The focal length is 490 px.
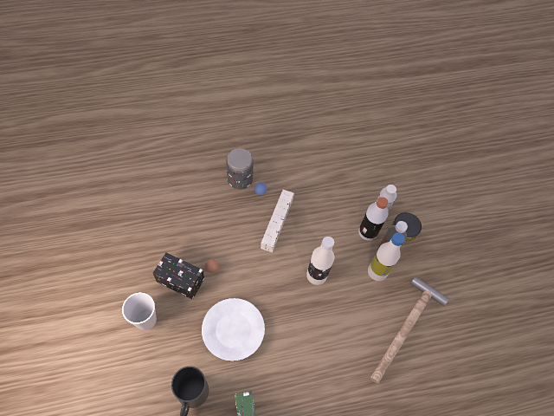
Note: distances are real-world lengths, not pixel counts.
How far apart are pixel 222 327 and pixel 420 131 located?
950mm

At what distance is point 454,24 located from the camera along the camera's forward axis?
1987 millimetres

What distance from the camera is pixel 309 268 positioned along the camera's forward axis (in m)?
1.375

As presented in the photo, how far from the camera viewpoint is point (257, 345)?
4.305 feet

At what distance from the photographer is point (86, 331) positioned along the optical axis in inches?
52.15

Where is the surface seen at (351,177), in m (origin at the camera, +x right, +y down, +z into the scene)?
(0.241, -0.100, 1.608)

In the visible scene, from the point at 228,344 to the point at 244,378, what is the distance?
3.81 inches

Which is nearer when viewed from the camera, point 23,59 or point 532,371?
point 532,371

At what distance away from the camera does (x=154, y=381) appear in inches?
50.10

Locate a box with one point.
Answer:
(178,276)

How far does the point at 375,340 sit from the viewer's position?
1355 millimetres

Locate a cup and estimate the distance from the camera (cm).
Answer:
(139, 310), 134.5 cm

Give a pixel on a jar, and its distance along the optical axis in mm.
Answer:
(240, 168), 1459 mm

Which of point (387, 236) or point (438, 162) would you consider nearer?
point (387, 236)

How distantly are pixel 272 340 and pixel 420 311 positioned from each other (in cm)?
42.1

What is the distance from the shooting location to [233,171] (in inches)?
58.05

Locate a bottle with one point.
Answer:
(321, 262)

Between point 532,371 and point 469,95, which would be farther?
point 469,95

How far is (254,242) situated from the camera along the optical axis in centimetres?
147.8

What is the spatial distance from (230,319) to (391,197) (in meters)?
0.595

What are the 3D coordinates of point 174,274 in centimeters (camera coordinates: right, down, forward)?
(-27.9, 18.0, 134.0)
